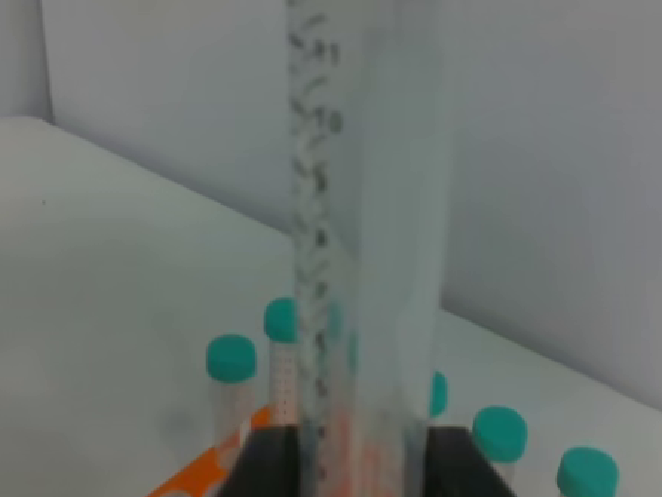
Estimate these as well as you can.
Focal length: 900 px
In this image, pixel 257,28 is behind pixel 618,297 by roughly 0.097 m.
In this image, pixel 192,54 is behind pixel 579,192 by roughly 0.163 m.
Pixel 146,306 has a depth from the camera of 0.597 m.
